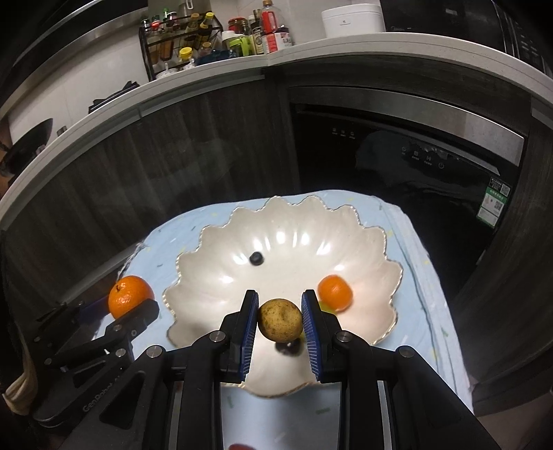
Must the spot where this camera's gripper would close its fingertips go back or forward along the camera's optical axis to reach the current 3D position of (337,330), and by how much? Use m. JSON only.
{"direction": "back", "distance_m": 0.047}

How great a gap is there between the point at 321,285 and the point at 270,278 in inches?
3.59

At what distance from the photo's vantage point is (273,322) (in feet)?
0.34

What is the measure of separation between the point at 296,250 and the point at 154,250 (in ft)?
1.00

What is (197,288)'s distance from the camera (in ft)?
0.92

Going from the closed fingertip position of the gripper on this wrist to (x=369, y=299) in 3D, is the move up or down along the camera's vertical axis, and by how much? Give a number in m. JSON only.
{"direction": "down", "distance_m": 0.036}

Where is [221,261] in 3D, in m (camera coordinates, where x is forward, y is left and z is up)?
(0.323, 0.092, -0.036)

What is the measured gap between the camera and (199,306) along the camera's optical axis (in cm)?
26.5

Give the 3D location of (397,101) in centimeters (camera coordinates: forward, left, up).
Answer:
(28.3, -21.5, 24.8)

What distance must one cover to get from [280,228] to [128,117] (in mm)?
455

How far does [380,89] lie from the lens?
30.2 cm

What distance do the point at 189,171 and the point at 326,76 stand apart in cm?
43.0

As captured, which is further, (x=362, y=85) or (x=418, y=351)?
(x=362, y=85)

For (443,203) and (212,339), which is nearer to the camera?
(212,339)

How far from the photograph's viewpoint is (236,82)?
1.512ft

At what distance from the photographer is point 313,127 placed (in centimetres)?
52.0

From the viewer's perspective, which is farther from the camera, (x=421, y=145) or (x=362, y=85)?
(x=362, y=85)

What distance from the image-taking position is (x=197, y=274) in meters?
0.29

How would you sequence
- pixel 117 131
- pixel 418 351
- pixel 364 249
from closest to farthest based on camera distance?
pixel 418 351, pixel 364 249, pixel 117 131

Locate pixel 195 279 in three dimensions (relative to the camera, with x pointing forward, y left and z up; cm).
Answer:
(28.6, 12.1, -5.9)

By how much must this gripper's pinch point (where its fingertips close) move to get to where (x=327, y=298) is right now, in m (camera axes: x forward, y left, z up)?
(0.101, -0.052, -0.031)

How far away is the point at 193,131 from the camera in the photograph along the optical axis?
0.47m

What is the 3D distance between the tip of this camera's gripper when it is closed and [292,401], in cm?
14.8

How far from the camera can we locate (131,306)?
13.1 cm

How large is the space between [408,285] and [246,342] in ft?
0.86

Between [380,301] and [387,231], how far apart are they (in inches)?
6.43

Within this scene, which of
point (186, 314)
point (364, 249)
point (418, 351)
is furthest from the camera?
point (364, 249)
